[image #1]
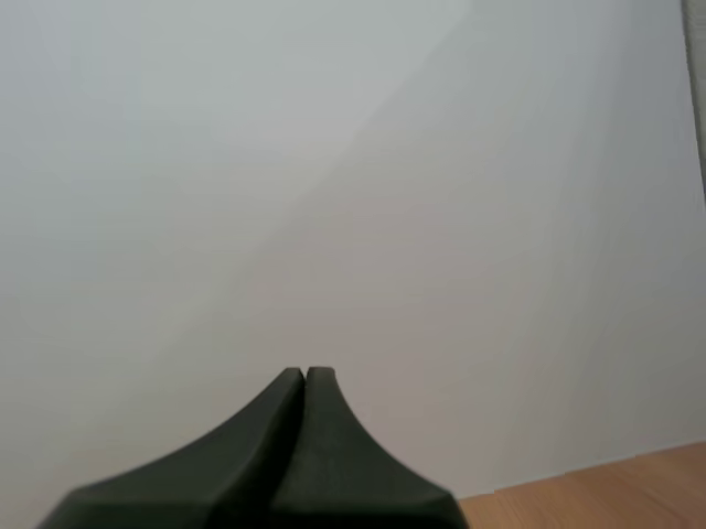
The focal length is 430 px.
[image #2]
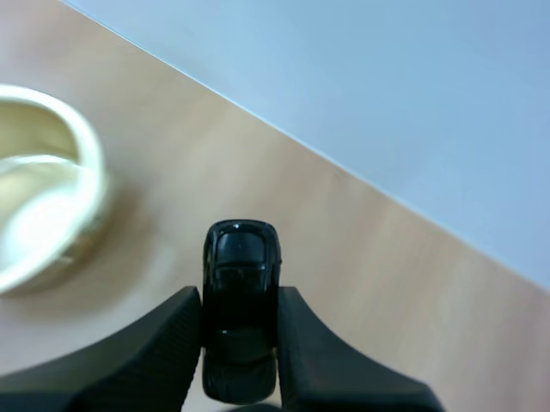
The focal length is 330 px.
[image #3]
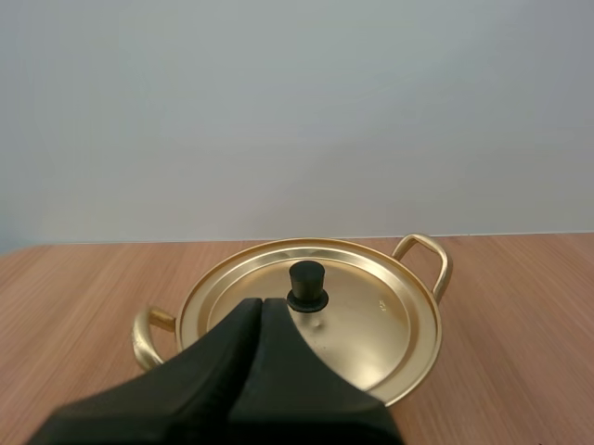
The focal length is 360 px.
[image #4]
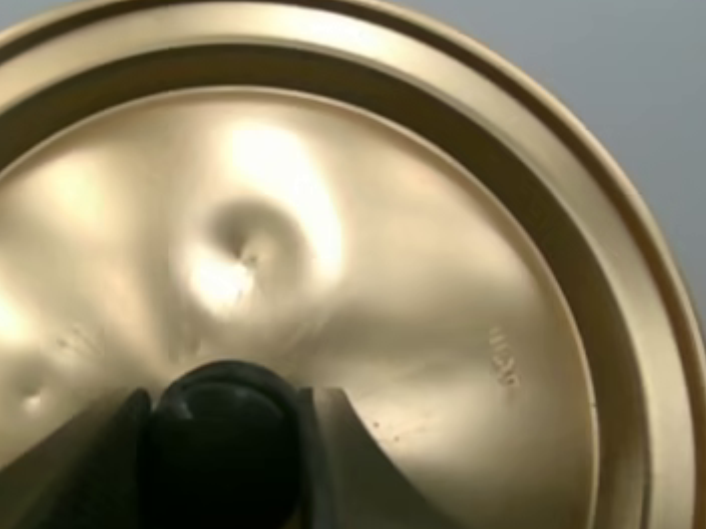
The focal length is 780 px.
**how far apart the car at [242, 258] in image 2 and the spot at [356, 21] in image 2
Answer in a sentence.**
The estimated distance from the spot at [356, 21] in image 2 to the car at [242, 258] in image 2 is 196 mm.

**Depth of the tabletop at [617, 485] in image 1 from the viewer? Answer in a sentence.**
Looking through the camera, the tabletop at [617, 485] in image 1 is about 411 mm away.

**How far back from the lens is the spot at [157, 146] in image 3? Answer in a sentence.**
The depth of the spot at [157, 146] in image 3 is 388 mm.

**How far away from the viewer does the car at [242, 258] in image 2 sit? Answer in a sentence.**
The picture puts the car at [242, 258] in image 2 at a depth of 109 mm.

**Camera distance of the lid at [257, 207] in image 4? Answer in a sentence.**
By my estimate, the lid at [257, 207] in image 4 is 150 mm from the camera.

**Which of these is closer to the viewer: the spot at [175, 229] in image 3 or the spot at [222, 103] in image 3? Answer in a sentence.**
The spot at [175, 229] in image 3 and the spot at [222, 103] in image 3 differ in depth, and the closer of them is the spot at [222, 103] in image 3.

